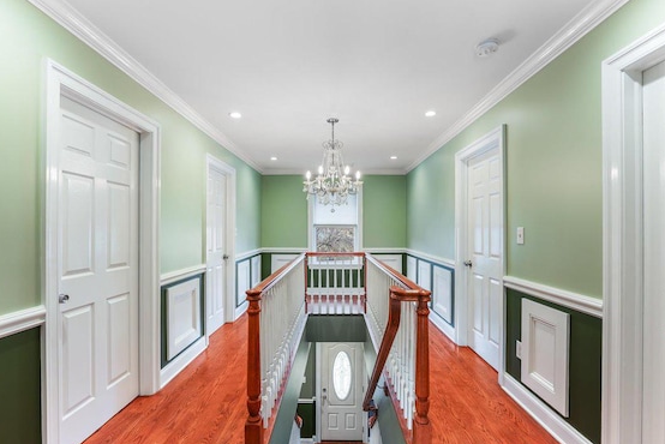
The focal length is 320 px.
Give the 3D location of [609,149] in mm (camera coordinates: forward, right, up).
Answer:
(1609, 1372, 356)

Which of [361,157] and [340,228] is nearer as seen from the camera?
[361,157]

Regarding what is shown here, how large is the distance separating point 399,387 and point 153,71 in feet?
9.38

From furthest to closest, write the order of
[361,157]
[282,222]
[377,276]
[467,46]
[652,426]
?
[282,222] → [361,157] → [377,276] → [467,46] → [652,426]

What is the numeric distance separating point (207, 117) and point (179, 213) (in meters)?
1.05

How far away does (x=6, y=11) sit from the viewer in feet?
4.73

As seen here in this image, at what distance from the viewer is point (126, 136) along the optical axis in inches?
92.4

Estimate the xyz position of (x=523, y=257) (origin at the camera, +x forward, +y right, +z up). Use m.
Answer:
(2.34, 1.40, -0.27)

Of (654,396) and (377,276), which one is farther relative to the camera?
(377,276)

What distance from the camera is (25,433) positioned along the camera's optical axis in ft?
4.78

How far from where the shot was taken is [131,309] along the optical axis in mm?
2346

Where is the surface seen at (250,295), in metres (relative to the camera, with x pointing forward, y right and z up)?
(1.72, -0.45, -0.41)

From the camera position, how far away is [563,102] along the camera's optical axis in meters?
1.97

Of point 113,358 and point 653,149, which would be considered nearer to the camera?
point 653,149

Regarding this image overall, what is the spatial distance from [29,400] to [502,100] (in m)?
3.57

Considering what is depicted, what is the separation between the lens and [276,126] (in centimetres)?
358

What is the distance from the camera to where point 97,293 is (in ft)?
6.64

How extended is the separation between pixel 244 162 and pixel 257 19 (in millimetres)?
3328

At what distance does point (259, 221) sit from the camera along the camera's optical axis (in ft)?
19.5

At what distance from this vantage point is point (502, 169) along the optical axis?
262 cm

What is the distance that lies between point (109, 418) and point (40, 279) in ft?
3.86

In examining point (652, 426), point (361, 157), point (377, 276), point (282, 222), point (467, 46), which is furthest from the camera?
point (282, 222)

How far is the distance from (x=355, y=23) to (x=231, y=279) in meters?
3.44
